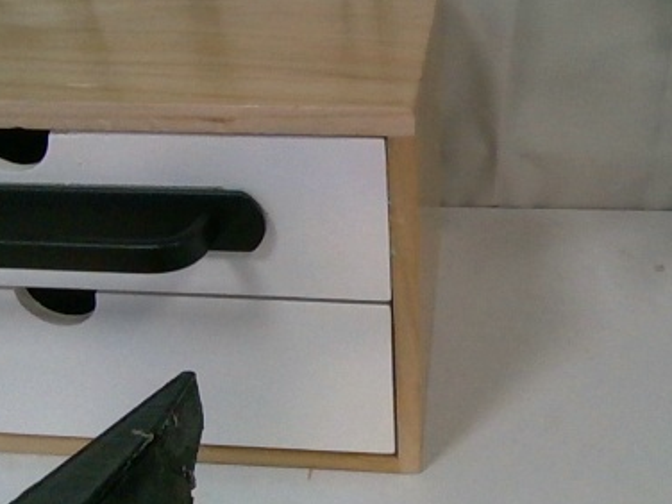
<question>am i left of the handle @ column 81, row 229
Format: JSON</question>
<answer>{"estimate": false}</answer>
<question>side-to-side offset of the drawer @ column 319, row 190 from fingertips
(Unit: mm) Format: JSON Use signs: + is right.</question>
<answer>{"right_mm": -50}</answer>
<question>Distance the end effector must still advance to draw level with the drawer @ column 319, row 190 in mm? Format: JSON</question>
<answer>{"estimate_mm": 186}</answer>
